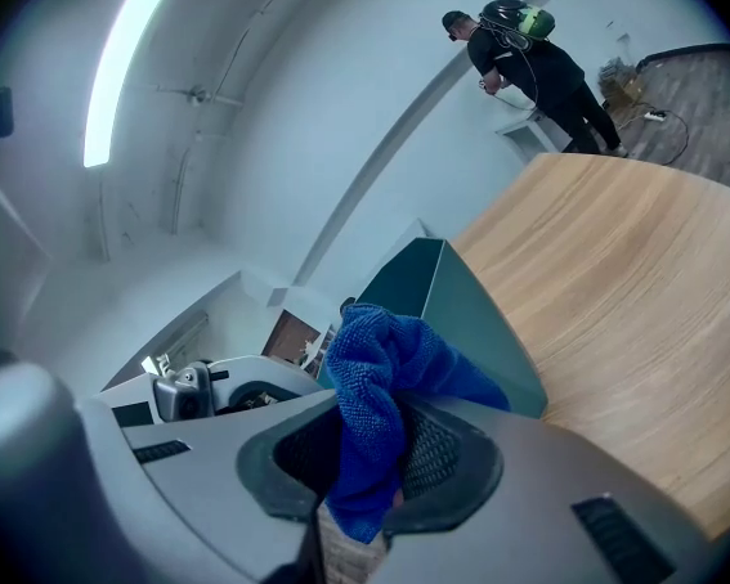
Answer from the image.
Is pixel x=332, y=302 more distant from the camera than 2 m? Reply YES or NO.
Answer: YES
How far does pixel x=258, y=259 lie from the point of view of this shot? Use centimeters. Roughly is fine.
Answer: The camera is 246 cm from pixel x=258, y=259.
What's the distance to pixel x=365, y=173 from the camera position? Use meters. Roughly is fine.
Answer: 1.83 m.
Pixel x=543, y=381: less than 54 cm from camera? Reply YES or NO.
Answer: YES
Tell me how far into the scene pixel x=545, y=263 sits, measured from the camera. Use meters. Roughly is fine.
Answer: Pixel x=545, y=263 sits about 0.34 m away.
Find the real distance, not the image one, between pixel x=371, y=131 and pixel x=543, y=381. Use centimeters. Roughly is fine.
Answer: The distance is about 212 cm.
